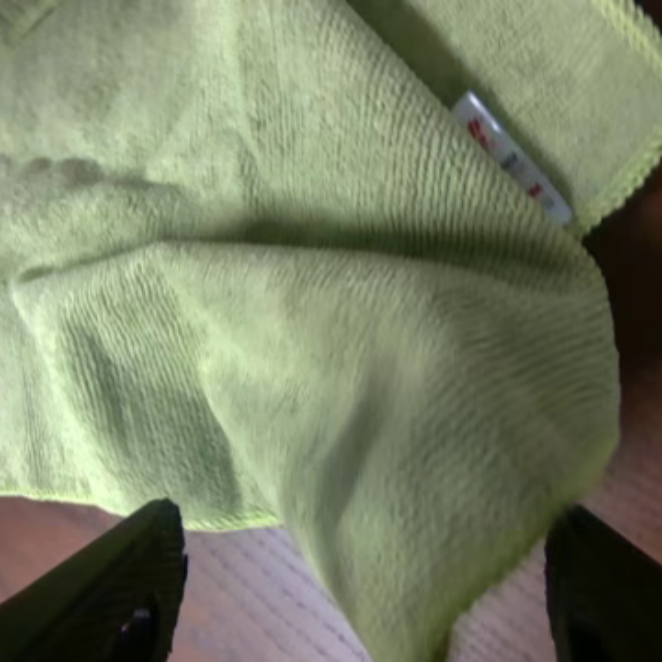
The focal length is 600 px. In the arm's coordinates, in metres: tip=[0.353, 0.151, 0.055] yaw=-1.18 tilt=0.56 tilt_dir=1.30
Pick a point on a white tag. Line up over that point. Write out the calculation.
White tag: at (469, 111)
Spot straight below the gripper: (369, 538)
Error right in the image: about 0.000 m
Error up in the image: about 0.080 m
Image right, in the arm's axes = (cos(yaw), sin(yaw)) = (cos(-1.18), sin(-1.18)) = (0.381, -0.925)
Image up, in the arm's axes = (-sin(yaw), cos(yaw)) = (0.925, 0.381)
Move = error right * image right + error up * image up = 0.000 * (0.381, -0.925) + 0.080 * (0.925, 0.381) = (0.074, 0.030) m
New position = tip + move = (0.353, 0.151) + (0.074, 0.030) = (0.427, 0.181) m
Length of the move = sqrt(0.074^2 + 0.030^2) = 0.080 m
Lined up before the move (within 0.02 m)? 0.080 >= 0.02, so no
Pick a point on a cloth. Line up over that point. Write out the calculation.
Cloth: at (262, 315)
Spot straight below the gripper: (369, 538)
Error right in the image: about -0.042 m
Error up in the image: about 0.034 m
Image right, in the arm's axes = (cos(yaw), sin(yaw)) = (cos(-1.18), sin(-1.18)) = (0.381, -0.925)
Image up, in the arm's axes = (-sin(yaw), cos(yaw)) = (0.925, 0.381)
Move = error right * image right + error up * image up = -0.042 * (0.381, -0.925) + 0.034 * (0.925, 0.381) = (0.015, 0.052) m
New position = tip + move = (0.353, 0.151) + (0.015, 0.052) = (0.368, 0.203) m
Length of the move = sqrt(0.015^2 + 0.052^2) = 0.054 m
Lined up before the move (within 0.02 m)? 0.054 >= 0.02, so no
